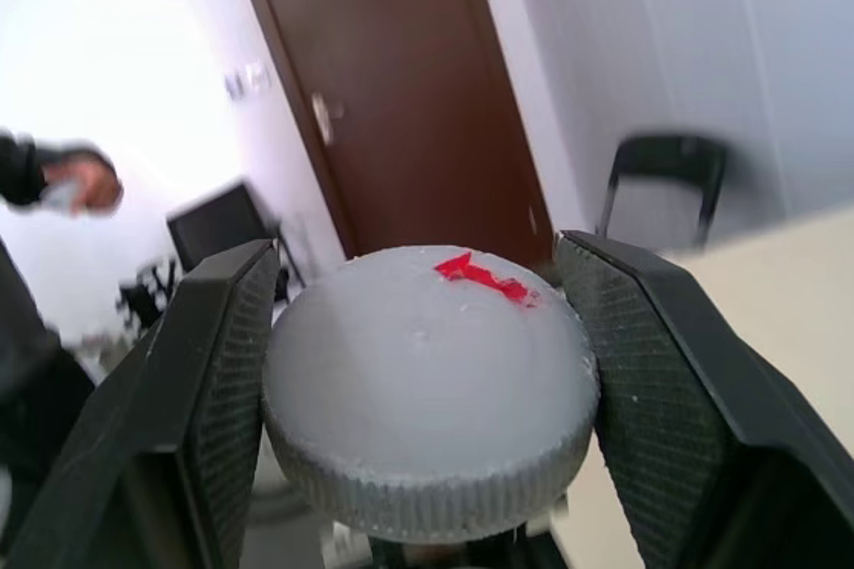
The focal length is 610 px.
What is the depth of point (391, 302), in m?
0.09
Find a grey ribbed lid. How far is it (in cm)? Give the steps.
Position in the image: (433, 401)
Endpoints: (264, 394), (597, 394)
Size in pixels = 597 - 264 = 333 px
Real size ≈ 4.5 cm
Depth = focal length * real size / size in pixels = 610 * 4.5 / 333 = 8.2 cm
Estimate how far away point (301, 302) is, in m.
0.10
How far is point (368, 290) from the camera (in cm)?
9.6
